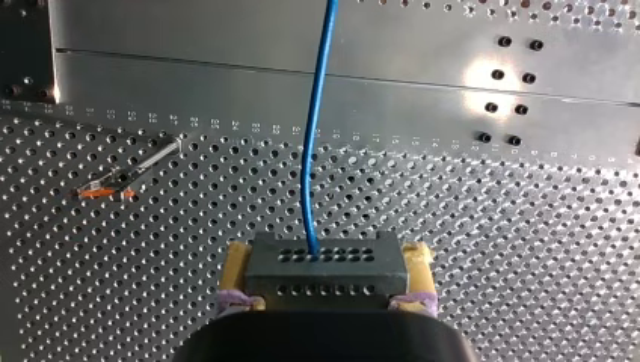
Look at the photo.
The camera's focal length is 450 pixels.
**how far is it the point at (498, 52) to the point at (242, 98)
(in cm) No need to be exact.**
It's about 25 cm.

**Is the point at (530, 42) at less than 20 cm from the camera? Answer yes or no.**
no

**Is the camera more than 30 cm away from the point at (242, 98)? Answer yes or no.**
yes

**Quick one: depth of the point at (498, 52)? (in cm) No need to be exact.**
I'd say 43 cm.

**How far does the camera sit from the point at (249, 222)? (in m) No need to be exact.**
It's roughly 0.48 m from the lens.

